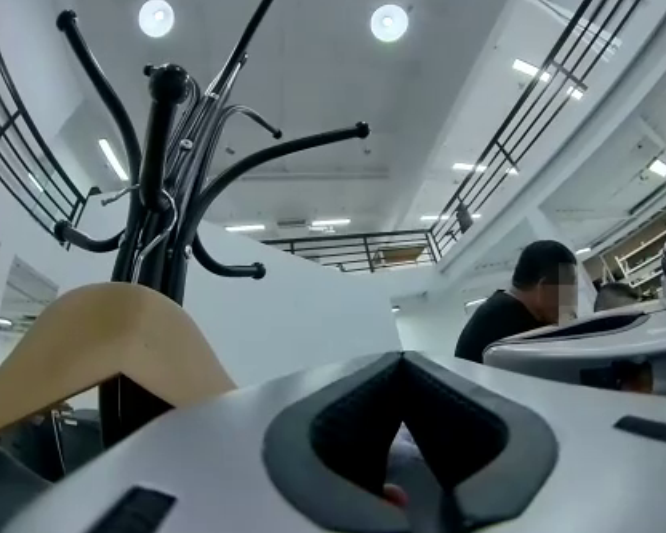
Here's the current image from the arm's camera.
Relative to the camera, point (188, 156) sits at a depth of 8.5 inches.
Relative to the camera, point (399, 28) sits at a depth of 92.2 inches.
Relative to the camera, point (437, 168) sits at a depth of 183.3 inches.
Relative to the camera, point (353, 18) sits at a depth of 101.9 inches.
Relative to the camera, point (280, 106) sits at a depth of 162.4 inches.
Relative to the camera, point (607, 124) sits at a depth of 47.7 inches.
